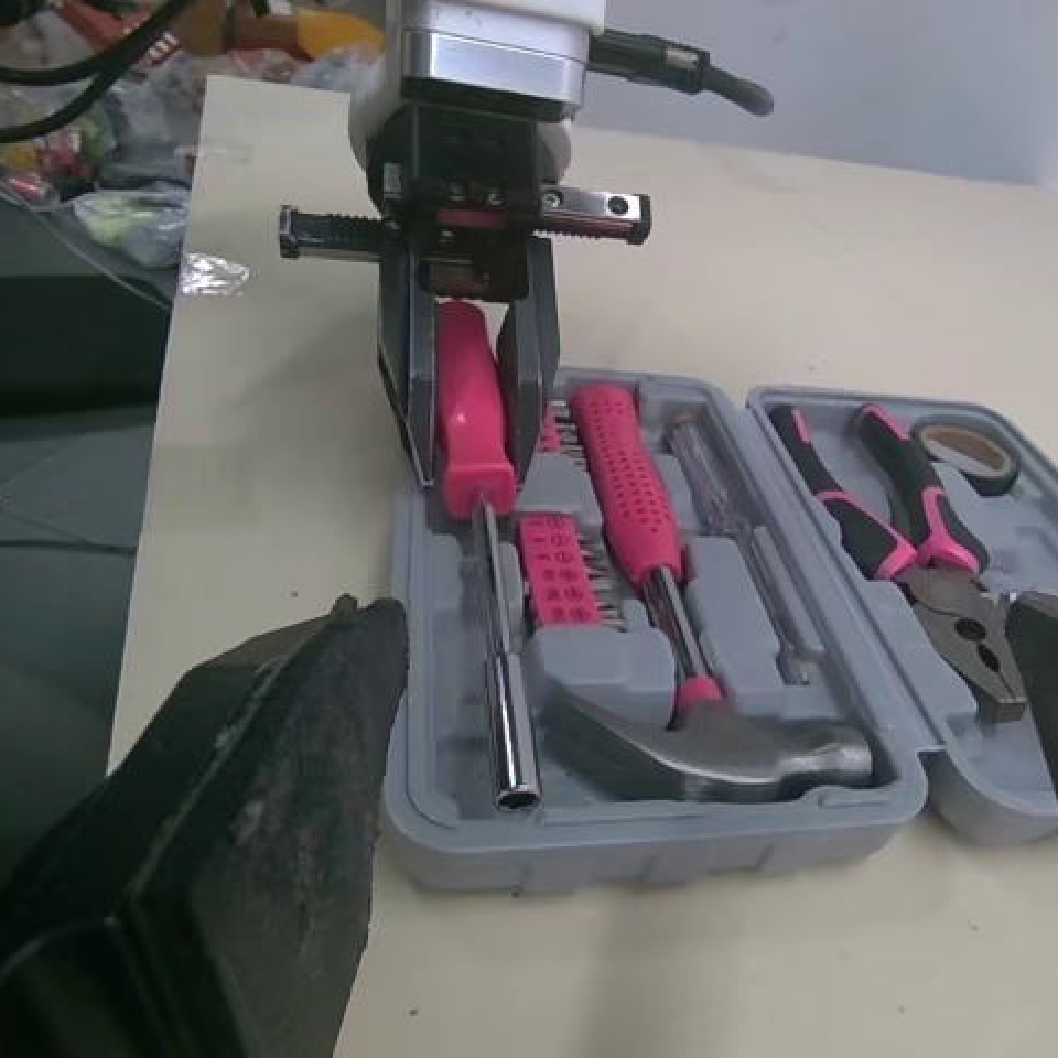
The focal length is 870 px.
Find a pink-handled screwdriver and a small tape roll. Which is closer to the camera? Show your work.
Pink-handled screwdriver: pixel (642, 534), depth ≈ 25.1 cm
Small tape roll: pixel (981, 457), depth ≈ 35.3 cm
Comparison: 25.1 < 35.3
Closer: pink-handled screwdriver
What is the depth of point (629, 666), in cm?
21.1
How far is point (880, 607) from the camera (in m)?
0.248
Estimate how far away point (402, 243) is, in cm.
24.1
